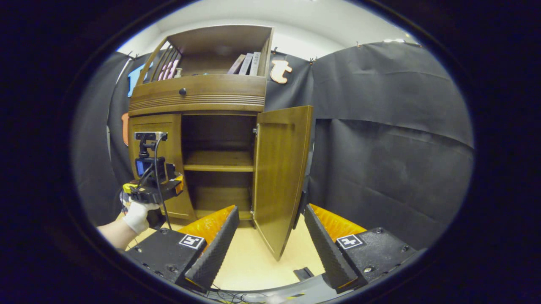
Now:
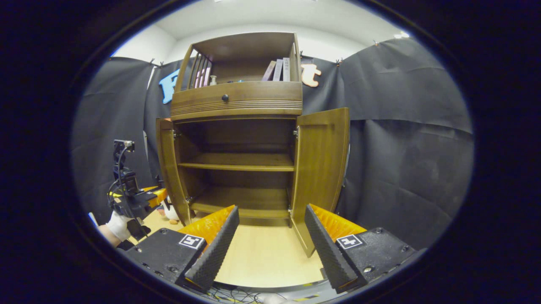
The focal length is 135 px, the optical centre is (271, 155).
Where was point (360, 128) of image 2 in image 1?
[325, 128]
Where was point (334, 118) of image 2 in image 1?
[295, 117]
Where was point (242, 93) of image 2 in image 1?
[202, 87]
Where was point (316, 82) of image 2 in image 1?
[285, 79]
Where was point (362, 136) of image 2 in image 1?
[327, 135]
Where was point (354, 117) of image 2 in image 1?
[320, 116]
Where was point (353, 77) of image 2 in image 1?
[324, 76]
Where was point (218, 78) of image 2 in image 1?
[184, 71]
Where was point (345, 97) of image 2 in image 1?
[313, 96]
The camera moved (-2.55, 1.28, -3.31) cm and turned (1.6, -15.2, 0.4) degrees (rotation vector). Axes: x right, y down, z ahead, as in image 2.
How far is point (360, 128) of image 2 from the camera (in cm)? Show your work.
Same point in image 1: (325, 128)
Lens distortion: too large to triangulate
Depth by eye ≈ 89.2 cm
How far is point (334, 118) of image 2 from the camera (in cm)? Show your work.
Same point in image 1: (295, 117)
Lens distortion: too large to triangulate
Depth by eye ≈ 23.4 cm
